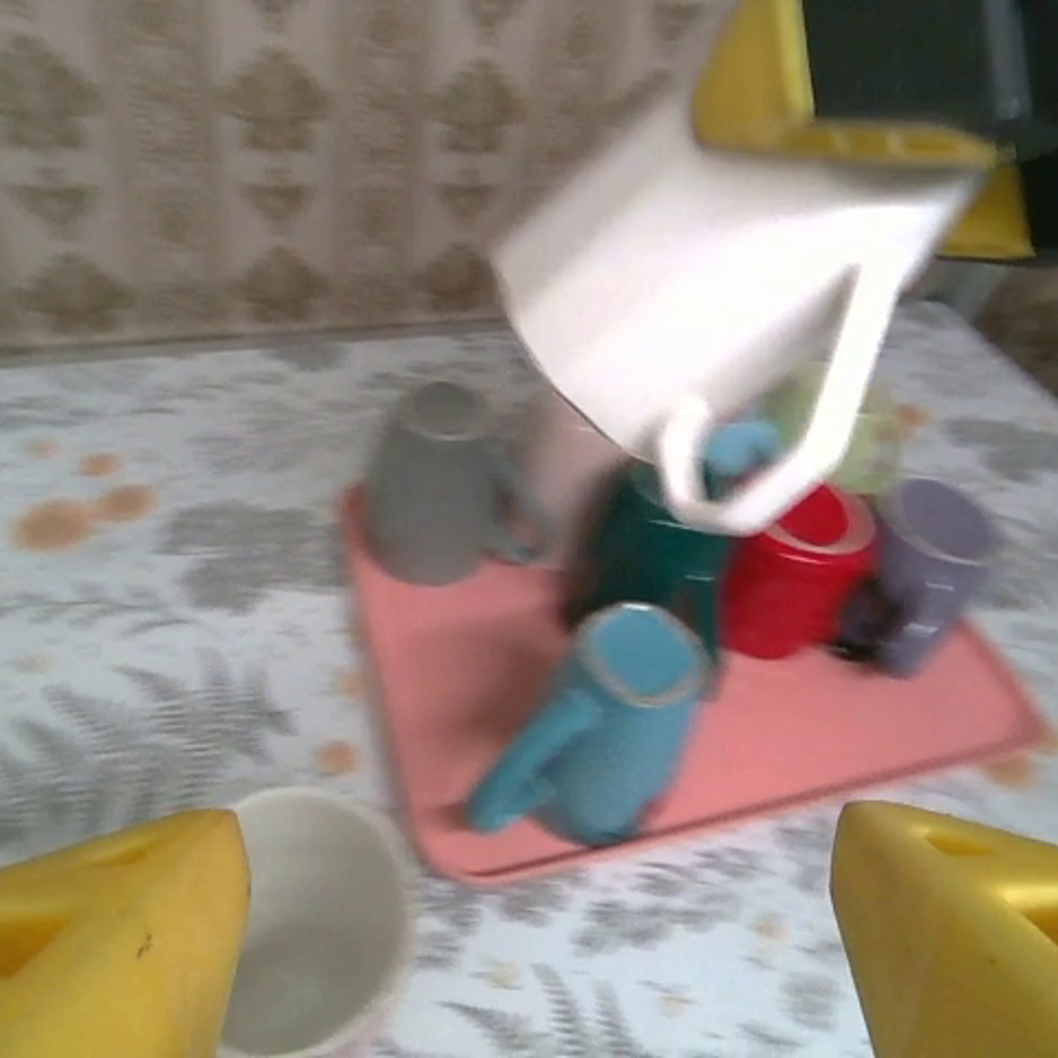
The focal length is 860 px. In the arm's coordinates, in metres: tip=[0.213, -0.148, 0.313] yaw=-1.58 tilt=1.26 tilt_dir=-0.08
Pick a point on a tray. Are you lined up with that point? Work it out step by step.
Tray: pixel (807, 728)
Where the gripper would land if it went straight down: below the picture
Offset right in the picture ~ 0.217 m
Offset up in the picture ~ 0.223 m
Picture right, in the arm's axes = (cos(yaw), sin(yaw)) = (cos(-1.58), sin(-1.58)) = (-0.009, -1.000)
Picture up, in the arm's axes = (-sin(yaw), cos(yaw)) = (1.000, -0.009)
Move = offset right * picture right + offset up * picture up = 0.217 * (-0.009, -1.000) + 0.223 * (1.000, -0.009) = (0.221, -0.219) m
Target = tip + move = (0.213, -0.148) + (0.221, -0.219) = (0.434, -0.367) m
Distance to move = sqrt(0.221**2 + (-0.219)**2) = 0.311 m
Lined up (within 0.02 m)? 0.311 >= 0.02, so no
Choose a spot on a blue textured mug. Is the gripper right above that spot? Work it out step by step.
Blue textured mug: pixel (600, 748)
Where the gripper would land if it went straight down: below the picture
Offset right in the picture ~ 0.075 m
Offset up in the picture ~ 0.155 m
Picture right, in the arm's axes = (cos(yaw), sin(yaw)) = (cos(-1.58), sin(-1.58)) = (-0.009, -1.000)
Picture up, in the arm's axes = (-sin(yaw), cos(yaw)) = (1.000, -0.009)
Move = offset right * picture right + offset up * picture up = 0.075 * (-0.009, -1.000) + 0.155 * (1.000, -0.009) = (0.154, -0.076) m
Target = tip + move = (0.213, -0.148) + (0.154, -0.076) = (0.367, -0.224) m
Distance to move = sqrt(0.154**2 + (-0.076)**2) = 0.172 m
Lined up (within 0.02 m)? 0.172 >= 0.02, so no
